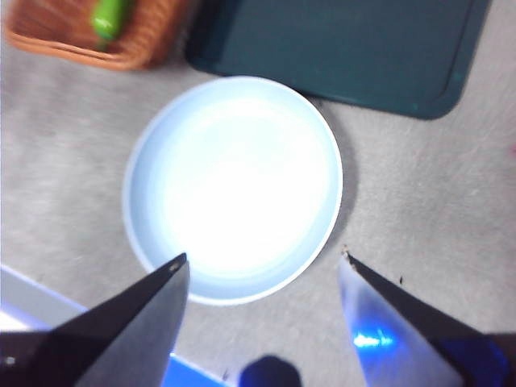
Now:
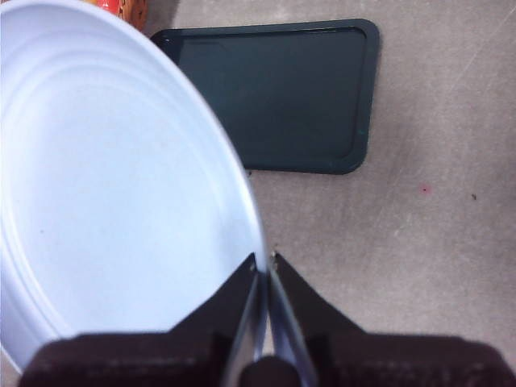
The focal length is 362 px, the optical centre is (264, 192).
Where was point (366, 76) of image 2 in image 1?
[474, 14]
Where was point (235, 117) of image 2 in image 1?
[313, 38]
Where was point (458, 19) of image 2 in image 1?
out of view
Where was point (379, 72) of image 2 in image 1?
[488, 13]
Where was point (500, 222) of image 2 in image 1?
out of view
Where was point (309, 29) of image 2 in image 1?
out of view
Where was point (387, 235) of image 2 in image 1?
[464, 193]
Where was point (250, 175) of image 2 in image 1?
[320, 106]
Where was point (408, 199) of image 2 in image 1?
[495, 159]
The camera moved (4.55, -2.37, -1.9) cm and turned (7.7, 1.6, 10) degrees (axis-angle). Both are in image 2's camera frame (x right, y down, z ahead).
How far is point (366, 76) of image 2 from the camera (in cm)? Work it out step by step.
Match in image 1: (474, 14)
Lens distortion: small
Without the rotation = (474, 14) rotated by (-7.7, -1.6, -10) degrees = (422, 43)
Shift in x = 422 - 366 = 56 px
Pixels from centre = 422 - 264 = 158 px
Depth = (focal length * move right - pixels from centre * move ahead) / shift = (362 * 4.55 - 158 * (-1.9)) / 56 = (1647.1 - (-300.2)) / 56 = 1947.3 / 56 = 34.8 cm
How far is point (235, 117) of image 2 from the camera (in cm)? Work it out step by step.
Match in image 1: (313, 38)
Lens distortion: small
Without the rotation = (313, 38) rotated by (-7.7, -1.6, -10) degrees = (279, 88)
Shift in x = 279 - 235 = 44 px
Pixels from centre = 279 - 264 = 15 px
Depth = (focal length * move right - pixels from centre * move ahead) / shift = (362 * 4.55 - 15 * (-1.9)) / 44 = (1647.1 - (-28.5)) / 44 = 1675.6 / 44 = 38.1 cm
